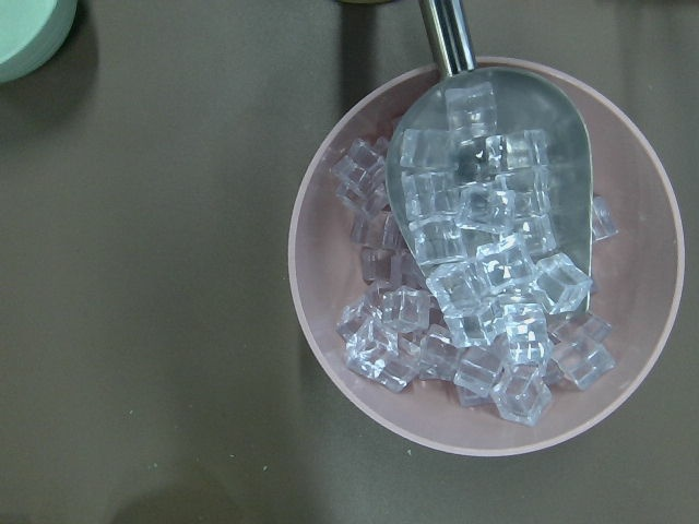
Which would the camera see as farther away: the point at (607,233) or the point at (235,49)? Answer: the point at (235,49)
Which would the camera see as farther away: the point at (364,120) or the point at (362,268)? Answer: the point at (362,268)
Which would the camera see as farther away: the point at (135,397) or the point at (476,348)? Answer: the point at (135,397)
